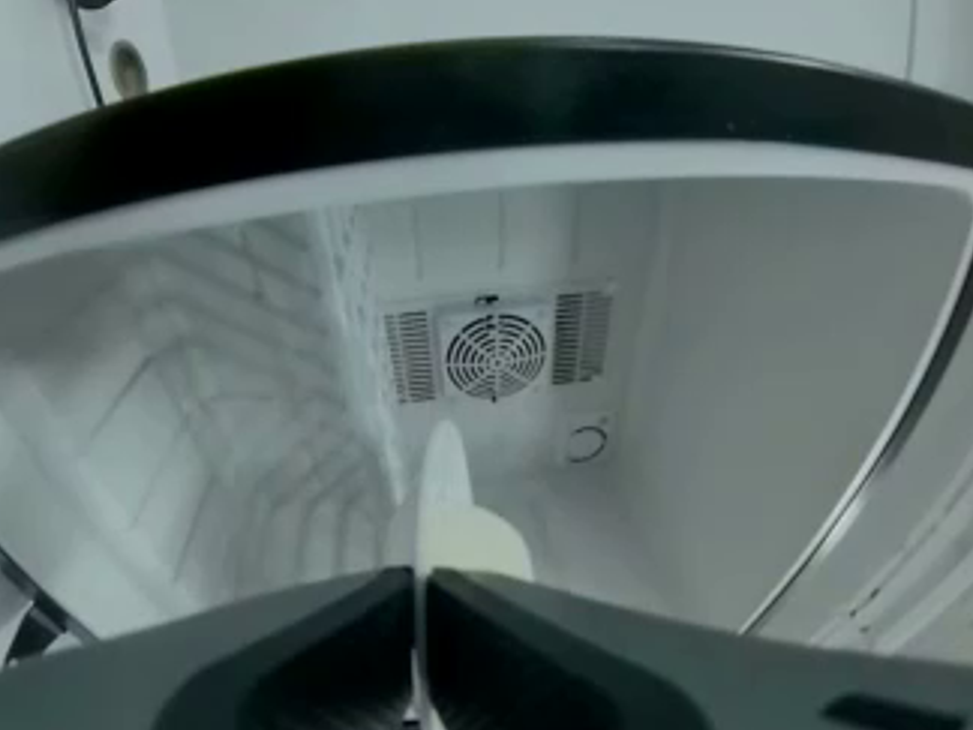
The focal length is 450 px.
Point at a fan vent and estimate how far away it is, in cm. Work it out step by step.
Position in the image: (497, 355)
Edge pixels: (445, 357), (545, 357)
Size in pixels = 545 - 445 = 100 px
Real size ≈ 8.0 cm
Depth = focal length * real size / size in pixels = 450 * 8.0 / 100 = 36.0 cm
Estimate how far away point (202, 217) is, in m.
0.088
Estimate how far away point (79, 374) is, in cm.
21.5
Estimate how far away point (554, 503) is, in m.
0.429
